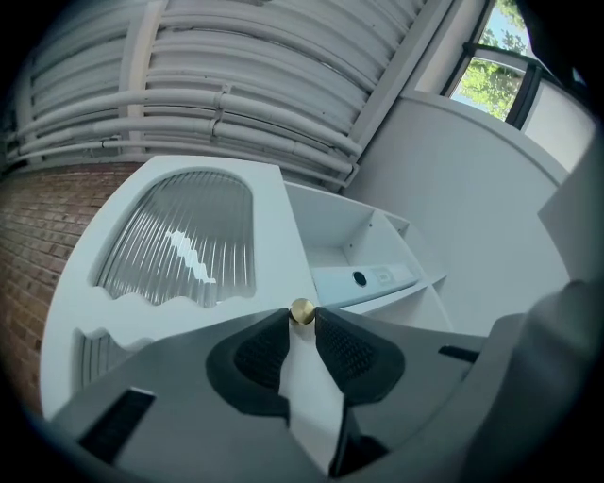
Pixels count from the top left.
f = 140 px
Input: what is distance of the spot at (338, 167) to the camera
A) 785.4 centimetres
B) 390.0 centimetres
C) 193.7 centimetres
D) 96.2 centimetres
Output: D
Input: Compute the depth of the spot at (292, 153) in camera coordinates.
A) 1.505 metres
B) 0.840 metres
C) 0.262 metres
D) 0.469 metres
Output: B
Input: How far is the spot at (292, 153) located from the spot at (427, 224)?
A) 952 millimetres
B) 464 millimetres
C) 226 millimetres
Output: A
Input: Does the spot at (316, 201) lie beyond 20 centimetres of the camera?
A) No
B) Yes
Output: B
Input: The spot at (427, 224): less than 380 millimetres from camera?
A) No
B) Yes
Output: A
